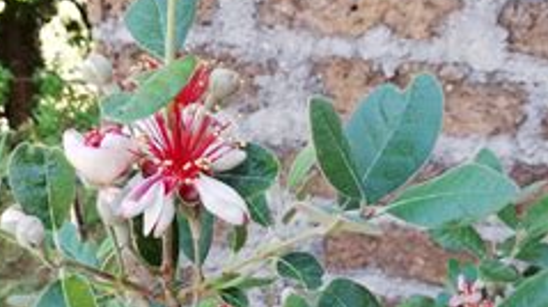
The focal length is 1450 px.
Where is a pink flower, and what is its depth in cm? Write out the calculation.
Pixel: (184, 168)
Edge pixels: (150, 232), (212, 115)
Size in pixels = √((212 - 150)² + (232 - 115)²) = 132 px
Real size ≈ 4.4 cm
Distance from the camera = focal length × real size / size in pixels = 1450 × 4.4 / 132 = 48.3 cm
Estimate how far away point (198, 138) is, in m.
0.481
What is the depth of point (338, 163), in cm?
49.4
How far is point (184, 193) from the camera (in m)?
0.482
